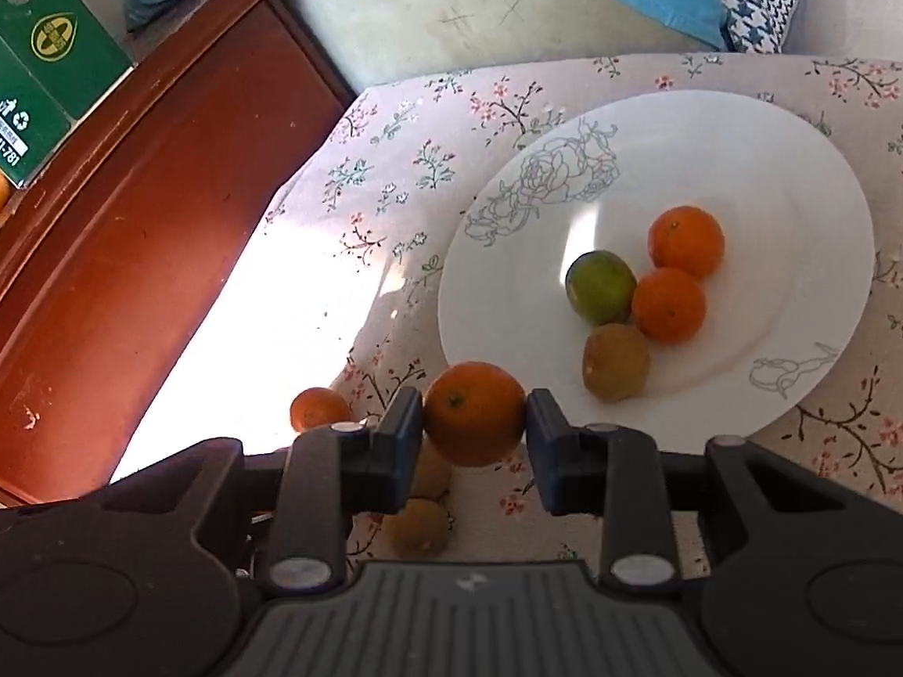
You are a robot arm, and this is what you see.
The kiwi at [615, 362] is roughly 2.6 centimeters across.
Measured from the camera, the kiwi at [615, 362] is 21.1 centimeters away.
